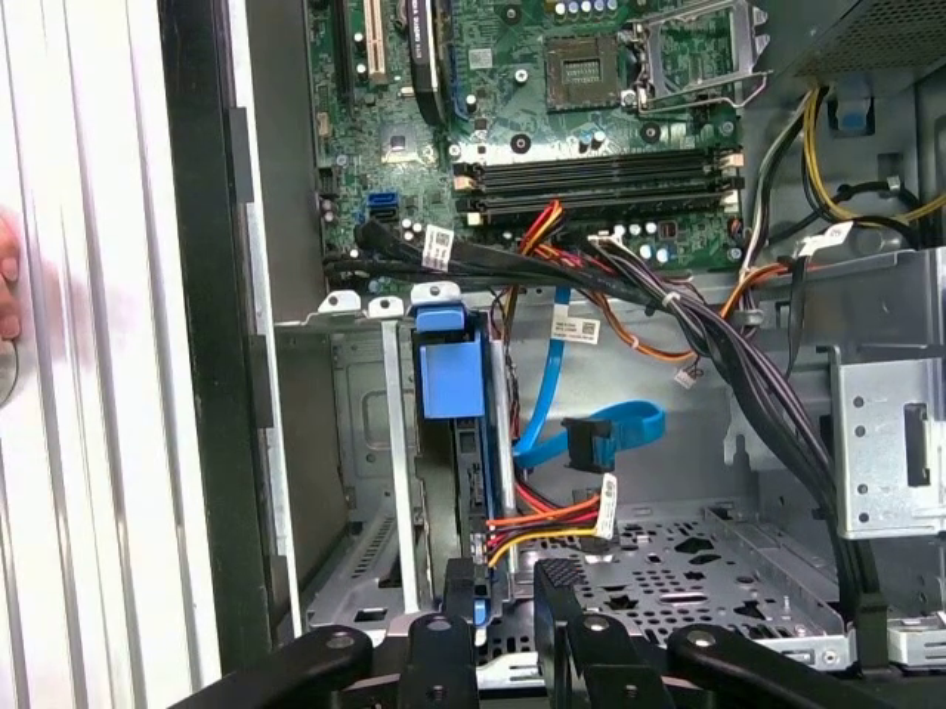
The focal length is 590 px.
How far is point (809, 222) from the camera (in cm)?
33.6
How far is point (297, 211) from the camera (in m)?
0.300
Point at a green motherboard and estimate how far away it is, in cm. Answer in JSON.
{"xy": [537, 73], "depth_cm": 33.7}
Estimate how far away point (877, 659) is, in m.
0.193
